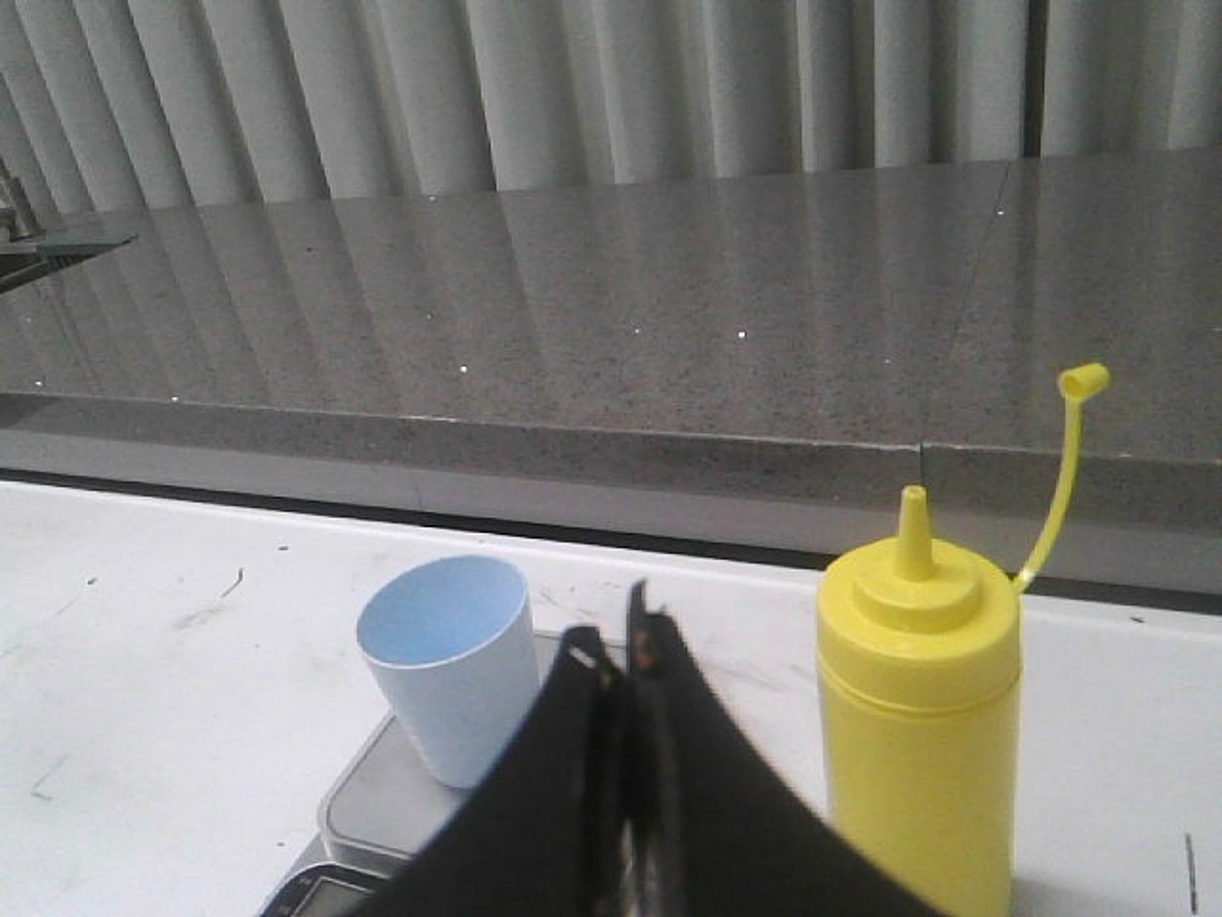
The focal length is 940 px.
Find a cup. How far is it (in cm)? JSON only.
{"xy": [443, 631], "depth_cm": 43.5}
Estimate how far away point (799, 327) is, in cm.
69.1
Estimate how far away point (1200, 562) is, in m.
0.496
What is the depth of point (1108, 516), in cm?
49.6
